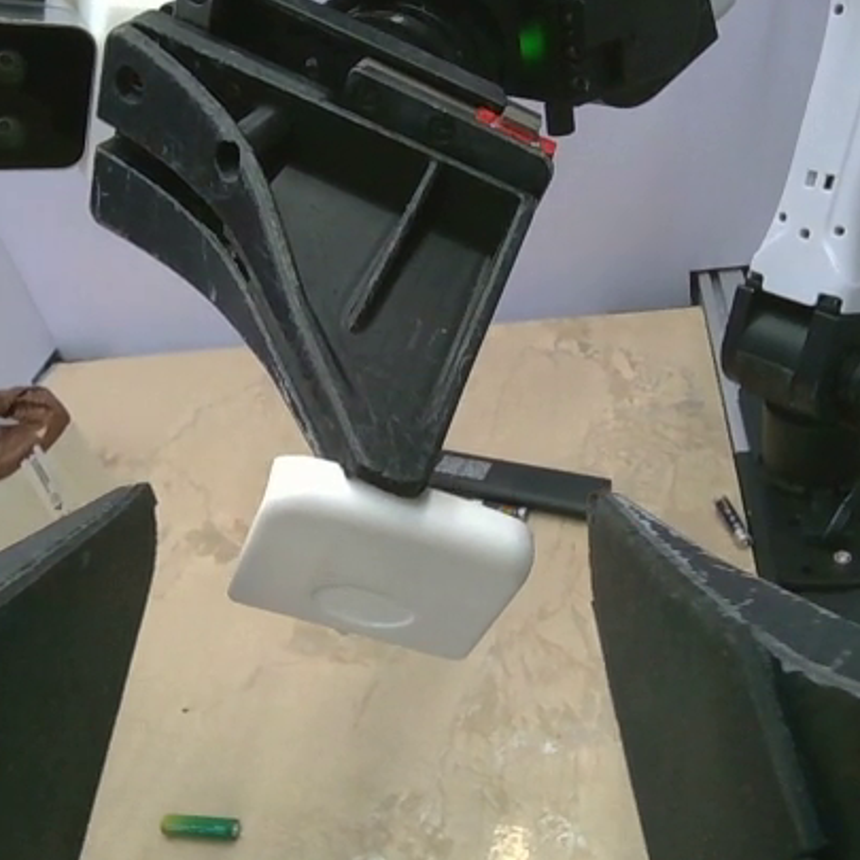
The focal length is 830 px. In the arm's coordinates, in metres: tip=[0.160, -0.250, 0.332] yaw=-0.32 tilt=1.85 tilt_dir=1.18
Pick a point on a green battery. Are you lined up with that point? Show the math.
Green battery: pixel (215, 829)
Going straight down, the gripper lands at: (369, 516)
Offset right in the image ≈ -0.173 m
Offset up in the image ≈ 0.131 m (measured in the arm's xy plane; from this camera angle, the point appears below the landing spot)
Image right, in the arm's axes = (cos(yaw), sin(yaw)) = (cos(-0.32), sin(-0.32)) = (0.949, -0.315)
Image up, in the arm's axes = (-sin(yaw), cos(yaw)) = (0.315, 0.949)
Move = offset right × image right + offset up × image up = -0.173 × (0.949, -0.315) + 0.131 × (0.315, 0.949) = (-0.123, 0.179) m
Target = tip + move = (0.160, -0.250) + (-0.123, 0.179) = (0.037, -0.071) m
Length of the move = √((-0.123)² + 0.179²) = 0.217 m
Lined up (within 0.02 m)? 0.217 ≥ 0.02, so no
